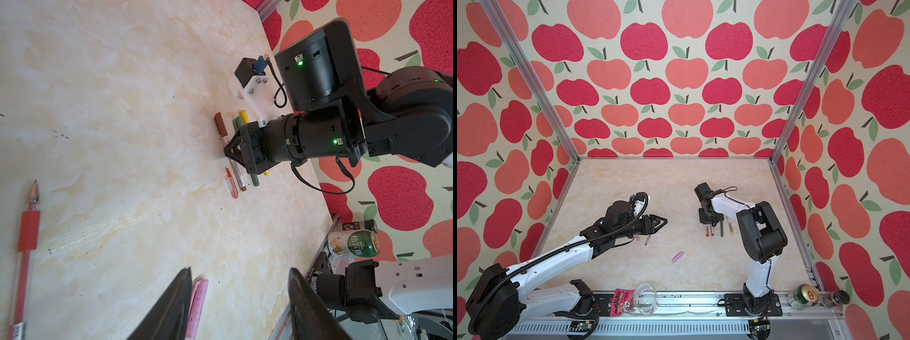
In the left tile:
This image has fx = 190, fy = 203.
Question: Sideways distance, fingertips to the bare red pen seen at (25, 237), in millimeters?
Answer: Left by 171 mm

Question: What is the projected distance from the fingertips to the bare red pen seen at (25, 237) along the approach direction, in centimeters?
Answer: Roughly 5.6 cm

